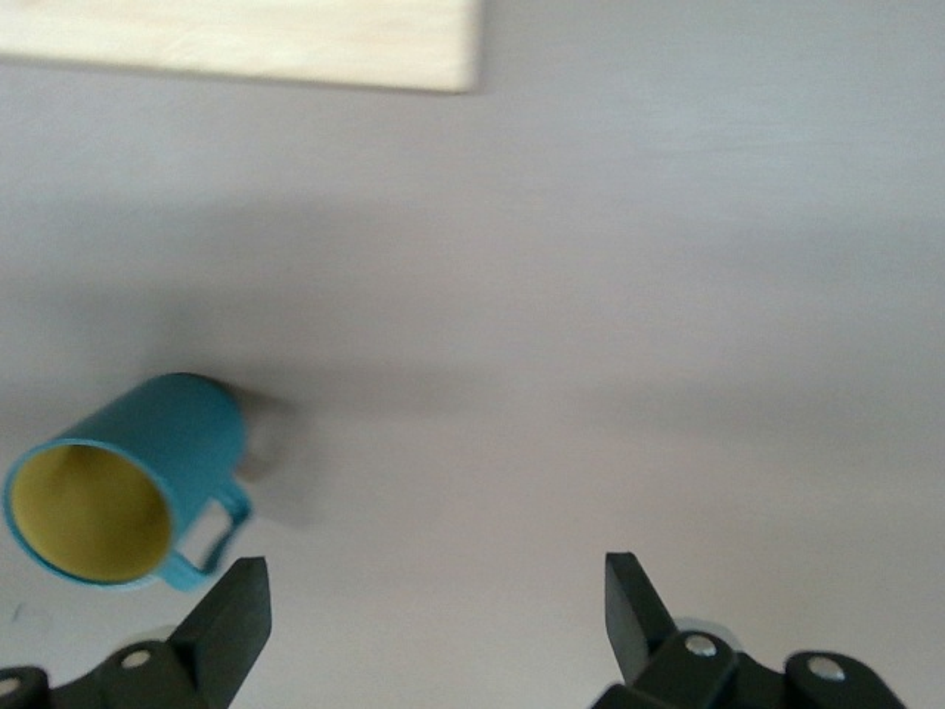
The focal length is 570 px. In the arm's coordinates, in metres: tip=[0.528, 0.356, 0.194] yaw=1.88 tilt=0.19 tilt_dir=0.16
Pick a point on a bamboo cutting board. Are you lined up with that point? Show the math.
Bamboo cutting board: pixel (375, 43)
Spot straight below the gripper: (463, 364)
Gap right in the picture ≈ -0.040 m
Gap up in the picture ≈ 0.171 m
Picture right, in the arm's axes = (cos(yaw), sin(yaw)) = (cos(1.88), sin(1.88)) = (-0.304, 0.953)
Picture up, in the arm's axes = (-sin(yaw), cos(yaw)) = (-0.953, -0.304)
Move = gap right * picture right + gap up * picture up = -0.040 * (-0.304, 0.953) + 0.171 * (-0.953, -0.304) = (-0.151, -0.090) m
New position = tip + move = (0.528, 0.356) + (-0.151, -0.090) = (0.377, 0.266) m
Length of the move = sqrt((-0.151)^2 + (-0.090)^2) = 0.176 m
Lined up (within 0.02 m)? 0.176 >= 0.02, so no
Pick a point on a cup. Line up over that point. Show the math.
Cup: pixel (104, 501)
Spot straight below the gripper: (463, 364)
Gap right in the picture ≈ -0.196 m
Gap up in the picture ≈ -0.059 m
Picture right, in the arm's axes = (cos(yaw), sin(yaw)) = (cos(1.88), sin(1.88)) = (-0.304, 0.953)
Picture up, in the arm's axes = (-sin(yaw), cos(yaw)) = (-0.953, -0.304)
Move = gap right * picture right + gap up * picture up = -0.196 * (-0.304, 0.953) + (-0.059) * (-0.953, -0.304) = (0.116, -0.169) m
New position = tip + move = (0.528, 0.356) + (0.116, -0.169) = (0.644, 0.187) m
Length of the move = sqrt(0.116^2 + (-0.169)^2) = 0.205 m
Already lined up (within 0.02 m)? 0.205 >= 0.02, so no
